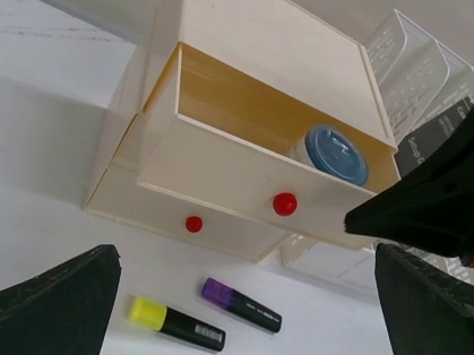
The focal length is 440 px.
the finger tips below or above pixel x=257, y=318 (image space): above
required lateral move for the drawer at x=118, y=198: left
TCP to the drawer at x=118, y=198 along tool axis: 0.213 m
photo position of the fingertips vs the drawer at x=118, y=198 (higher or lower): lower
